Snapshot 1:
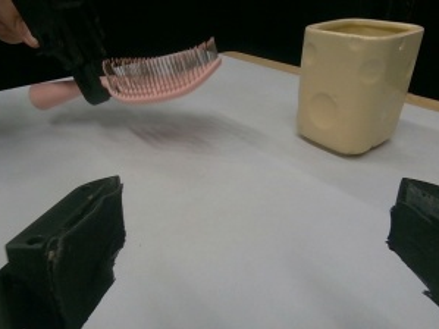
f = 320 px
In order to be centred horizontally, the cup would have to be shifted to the left.
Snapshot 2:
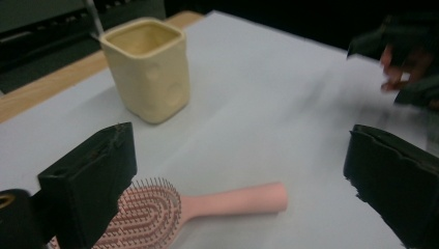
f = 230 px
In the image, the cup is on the left.
